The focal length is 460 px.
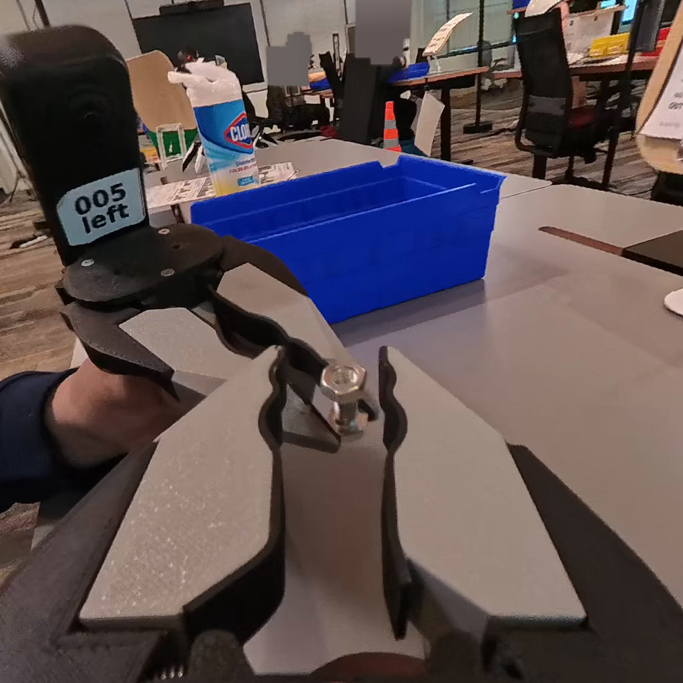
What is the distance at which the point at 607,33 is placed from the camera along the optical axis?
299.0 cm

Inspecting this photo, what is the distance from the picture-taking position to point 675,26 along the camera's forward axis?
37.8 cm

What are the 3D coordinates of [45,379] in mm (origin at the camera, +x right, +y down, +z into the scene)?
(-186, 26, 285)

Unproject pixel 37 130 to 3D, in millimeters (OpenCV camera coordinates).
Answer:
(-112, -75, 178)

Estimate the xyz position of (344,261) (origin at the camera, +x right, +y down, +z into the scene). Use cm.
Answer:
(0.1, -6.8, 43.6)

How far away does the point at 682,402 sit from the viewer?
0.306 metres

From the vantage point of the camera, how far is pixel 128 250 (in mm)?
225

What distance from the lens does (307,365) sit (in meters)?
0.176

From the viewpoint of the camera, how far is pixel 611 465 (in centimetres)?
26.6

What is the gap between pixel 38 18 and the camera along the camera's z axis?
4.453 feet

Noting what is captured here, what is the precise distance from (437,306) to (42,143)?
1.183 ft

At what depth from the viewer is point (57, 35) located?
0.583ft

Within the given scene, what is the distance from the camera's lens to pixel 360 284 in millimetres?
456

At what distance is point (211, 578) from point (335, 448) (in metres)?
0.089
